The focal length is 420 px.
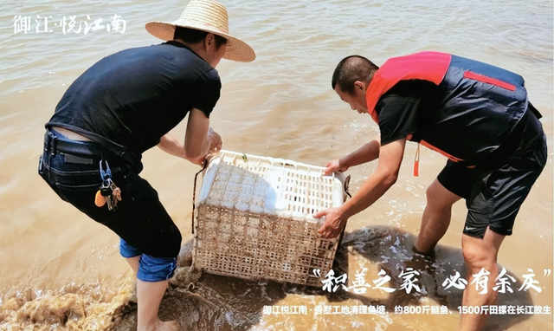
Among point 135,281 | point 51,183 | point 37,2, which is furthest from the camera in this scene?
point 37,2

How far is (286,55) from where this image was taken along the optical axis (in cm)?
668

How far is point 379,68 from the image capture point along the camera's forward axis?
88.7 inches

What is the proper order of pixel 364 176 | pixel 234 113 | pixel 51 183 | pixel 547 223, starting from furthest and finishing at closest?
pixel 234 113, pixel 364 176, pixel 547 223, pixel 51 183

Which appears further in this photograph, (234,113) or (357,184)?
(234,113)

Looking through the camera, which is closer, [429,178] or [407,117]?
[407,117]

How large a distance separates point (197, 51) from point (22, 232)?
2228mm

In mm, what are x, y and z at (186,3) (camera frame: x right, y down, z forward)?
(-1861, -3339, 8695)

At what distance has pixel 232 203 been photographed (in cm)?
240

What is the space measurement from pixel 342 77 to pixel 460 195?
1142 mm

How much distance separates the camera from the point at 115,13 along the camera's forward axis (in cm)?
796

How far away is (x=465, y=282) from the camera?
2.91m

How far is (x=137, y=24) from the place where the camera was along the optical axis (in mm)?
7355

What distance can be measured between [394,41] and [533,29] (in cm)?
418

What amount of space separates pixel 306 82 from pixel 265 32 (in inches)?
79.7

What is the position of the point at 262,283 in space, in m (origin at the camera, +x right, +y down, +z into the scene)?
(-0.09, 0.79, 2.81)

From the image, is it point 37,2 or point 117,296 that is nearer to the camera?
point 117,296

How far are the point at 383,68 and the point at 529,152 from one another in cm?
91

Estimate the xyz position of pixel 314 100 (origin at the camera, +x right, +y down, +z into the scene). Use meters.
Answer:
(0.49, -0.85, 5.48)

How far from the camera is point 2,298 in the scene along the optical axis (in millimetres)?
2721

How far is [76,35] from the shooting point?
682cm

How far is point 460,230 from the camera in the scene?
342 centimetres

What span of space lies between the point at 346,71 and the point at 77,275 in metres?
2.26
